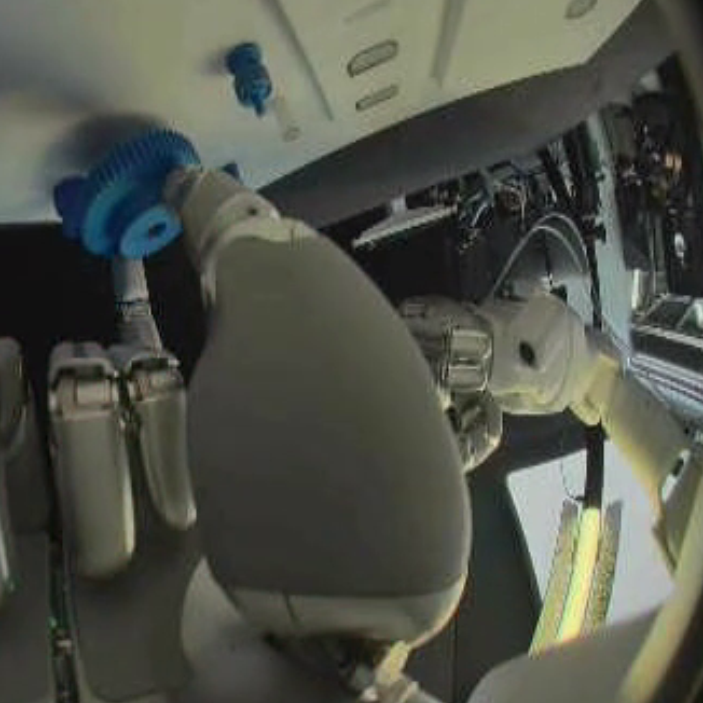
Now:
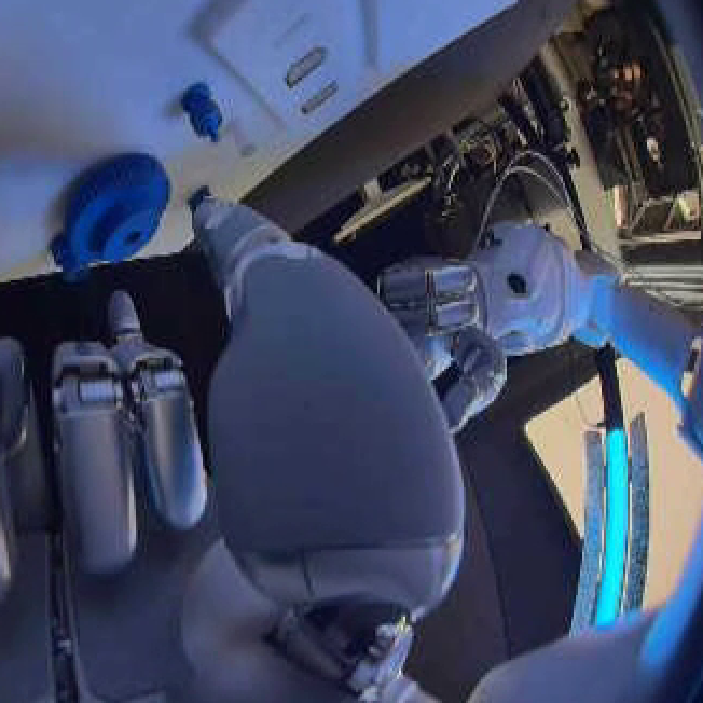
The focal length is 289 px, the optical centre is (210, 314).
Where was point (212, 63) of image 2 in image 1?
[270, 22]
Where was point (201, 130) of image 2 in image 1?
[244, 98]
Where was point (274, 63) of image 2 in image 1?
[340, 43]
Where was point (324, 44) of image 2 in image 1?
[397, 39]
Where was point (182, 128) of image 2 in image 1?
[222, 91]
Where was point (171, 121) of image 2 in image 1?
[210, 80]
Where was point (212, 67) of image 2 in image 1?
[269, 27]
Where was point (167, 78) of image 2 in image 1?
[213, 27]
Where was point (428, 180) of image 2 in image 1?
[453, 209]
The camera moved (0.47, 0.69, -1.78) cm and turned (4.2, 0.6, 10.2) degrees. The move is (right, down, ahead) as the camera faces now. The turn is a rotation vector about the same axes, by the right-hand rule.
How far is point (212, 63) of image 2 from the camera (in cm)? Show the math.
Same point in image 1: (270, 22)
Lens distortion: too large to triangulate
Estimated depth: about 10.2 cm
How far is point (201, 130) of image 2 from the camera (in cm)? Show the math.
Same point in image 1: (244, 98)
Lens distortion: too large to triangulate
Estimated depth: about 11.7 cm
